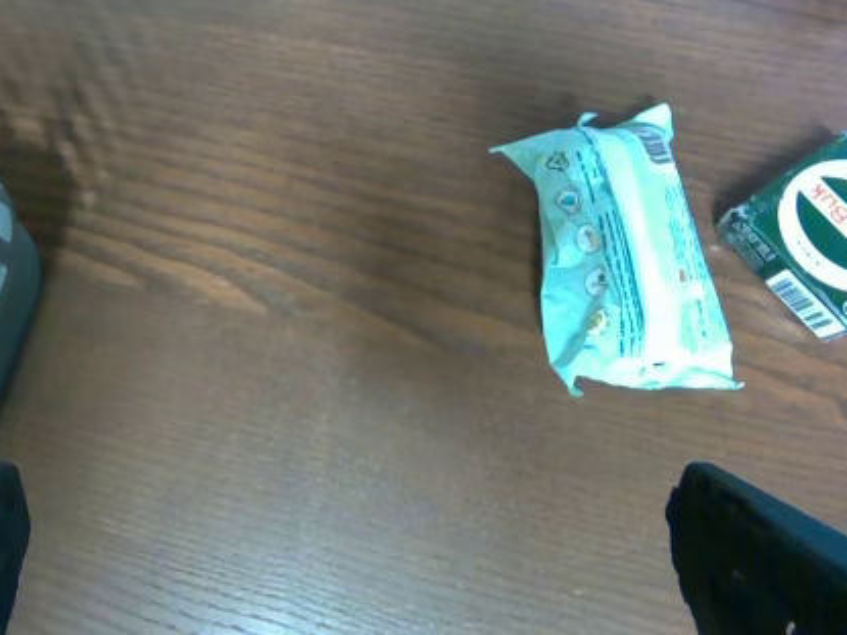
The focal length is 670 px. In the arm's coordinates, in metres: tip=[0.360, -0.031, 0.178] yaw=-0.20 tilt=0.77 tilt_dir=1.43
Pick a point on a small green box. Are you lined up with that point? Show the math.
Small green box: at (839, 235)
Going straight down, the gripper lands at: (368, 490)
Offset right in the image ≈ 0.187 m
Offset up in the image ≈ 0.097 m
Image right, in the arm's axes = (cos(yaw), sin(yaw)) = (cos(-0.20), sin(-0.20)) = (0.980, -0.199)
Image up, in the arm's axes = (-sin(yaw), cos(yaw)) = (0.199, 0.980)
Move = offset right × image right + offset up × image up = 0.187 × (0.980, -0.199) + 0.097 × (0.199, 0.980) = (0.203, 0.058) m
New position = tip + move = (0.360, -0.031) + (0.203, 0.058) = (0.563, 0.027) m
Length of the move = √(0.203² + 0.058²) = 0.211 m
Lined up (within 0.02 m)? 0.211 ≥ 0.02, so no
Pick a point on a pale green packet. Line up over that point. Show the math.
Pale green packet: at (635, 331)
Going straight down, the gripper lands at: (368, 490)
Offset right in the image ≈ 0.102 m
Offset up in the image ≈ 0.057 m
Image right, in the arm's axes = (cos(yaw), sin(yaw)) = (cos(-0.20), sin(-0.20)) = (0.980, -0.199)
Image up, in the arm's axes = (-sin(yaw), cos(yaw)) = (0.199, 0.980)
Move = offset right × image right + offset up × image up = 0.102 × (0.980, -0.199) + 0.057 × (0.199, 0.980) = (0.111, 0.036) m
New position = tip + move = (0.360, -0.031) + (0.111, 0.036) = (0.471, 0.005) m
Length of the move = √(0.111² + 0.036²) = 0.117 m
Already lined up (within 0.02 m)? 0.117 ≥ 0.02, so no
